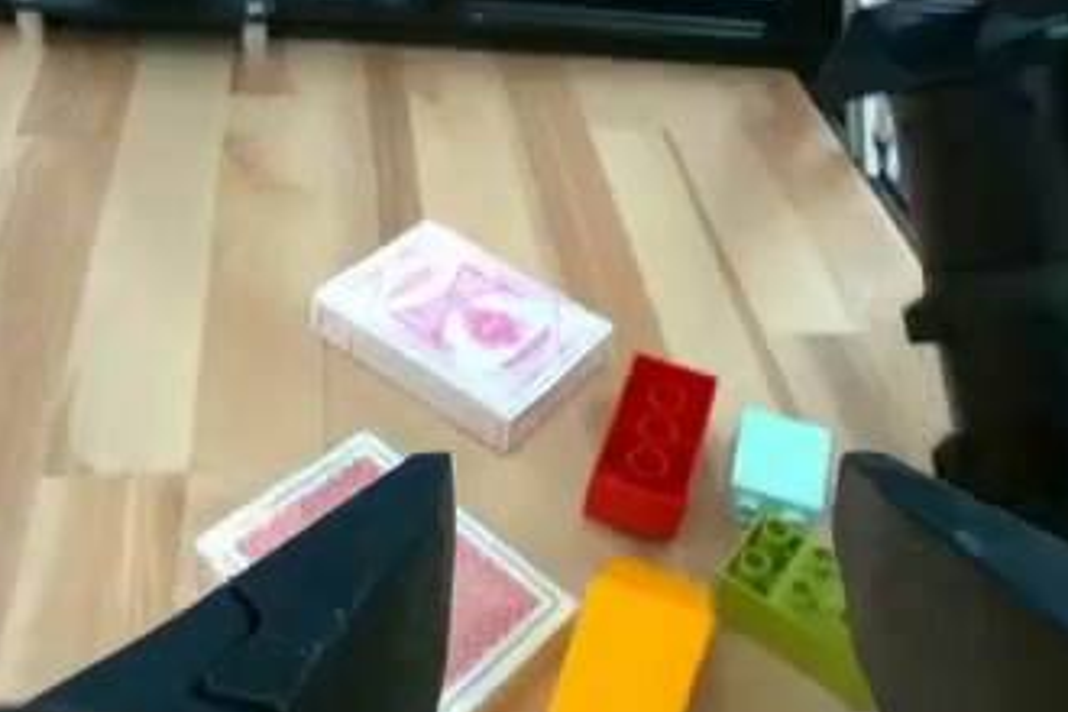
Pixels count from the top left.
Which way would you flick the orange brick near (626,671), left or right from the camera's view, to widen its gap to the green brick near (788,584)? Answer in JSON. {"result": "left"}
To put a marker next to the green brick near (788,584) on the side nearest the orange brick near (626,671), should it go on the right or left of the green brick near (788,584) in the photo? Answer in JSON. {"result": "left"}
